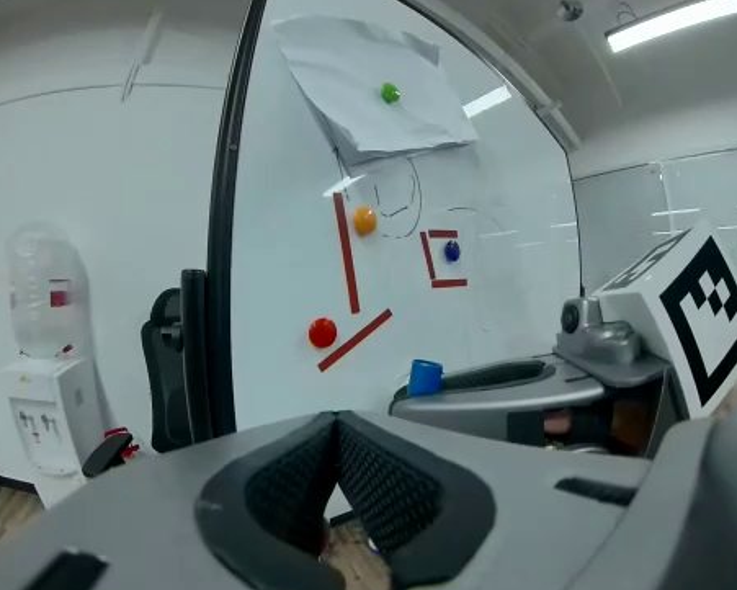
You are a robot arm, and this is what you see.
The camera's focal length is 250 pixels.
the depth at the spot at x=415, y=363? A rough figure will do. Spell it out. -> Fourteen centimetres.
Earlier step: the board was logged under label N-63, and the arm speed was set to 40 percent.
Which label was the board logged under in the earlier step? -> The board was logged under label N-63.
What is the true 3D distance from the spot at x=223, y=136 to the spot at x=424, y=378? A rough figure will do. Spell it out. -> Twenty-five centimetres.
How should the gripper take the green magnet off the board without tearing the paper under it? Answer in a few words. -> Grip its sides and pull straight out gently.
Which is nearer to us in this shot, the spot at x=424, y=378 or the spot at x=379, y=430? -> The spot at x=379, y=430.
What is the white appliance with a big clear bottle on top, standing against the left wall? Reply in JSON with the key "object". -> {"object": "water dispenser"}
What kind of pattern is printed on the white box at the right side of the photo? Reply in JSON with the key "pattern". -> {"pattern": "black and white square fiducial marker"}
